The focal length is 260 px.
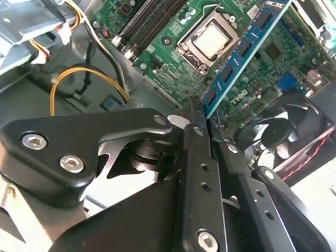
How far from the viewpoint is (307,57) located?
0.323 metres

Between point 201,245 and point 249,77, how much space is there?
0.307 m

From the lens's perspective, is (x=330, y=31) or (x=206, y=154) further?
(x=330, y=31)

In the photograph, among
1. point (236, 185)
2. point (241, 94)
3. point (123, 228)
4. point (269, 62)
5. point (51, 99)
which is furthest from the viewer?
point (241, 94)

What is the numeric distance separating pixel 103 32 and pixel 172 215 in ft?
0.899

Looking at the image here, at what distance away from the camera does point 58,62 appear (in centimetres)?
34.2

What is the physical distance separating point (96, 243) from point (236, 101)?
320mm

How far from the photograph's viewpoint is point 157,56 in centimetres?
32.8

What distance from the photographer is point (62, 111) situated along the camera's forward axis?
348 mm

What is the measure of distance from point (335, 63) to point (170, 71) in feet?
0.614

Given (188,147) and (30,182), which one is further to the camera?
(188,147)

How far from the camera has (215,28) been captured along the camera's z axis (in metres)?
0.305

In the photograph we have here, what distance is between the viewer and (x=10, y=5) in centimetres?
21.6

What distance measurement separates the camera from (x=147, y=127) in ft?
0.356

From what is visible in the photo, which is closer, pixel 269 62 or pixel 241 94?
pixel 269 62

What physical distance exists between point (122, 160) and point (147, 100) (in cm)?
20.3

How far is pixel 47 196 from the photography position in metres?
0.073

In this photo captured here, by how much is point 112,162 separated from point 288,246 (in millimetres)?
67

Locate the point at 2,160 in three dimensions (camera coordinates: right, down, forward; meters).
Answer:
(-0.045, 0.009, 0.072)

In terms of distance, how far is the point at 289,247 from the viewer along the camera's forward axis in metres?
0.072

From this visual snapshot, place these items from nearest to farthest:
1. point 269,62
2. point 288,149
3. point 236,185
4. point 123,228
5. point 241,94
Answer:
point 123,228
point 236,185
point 288,149
point 269,62
point 241,94

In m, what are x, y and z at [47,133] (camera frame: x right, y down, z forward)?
(-0.037, 0.002, 0.082)

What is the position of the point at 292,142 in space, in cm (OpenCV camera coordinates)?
(12.1, 1.6, 24.6)
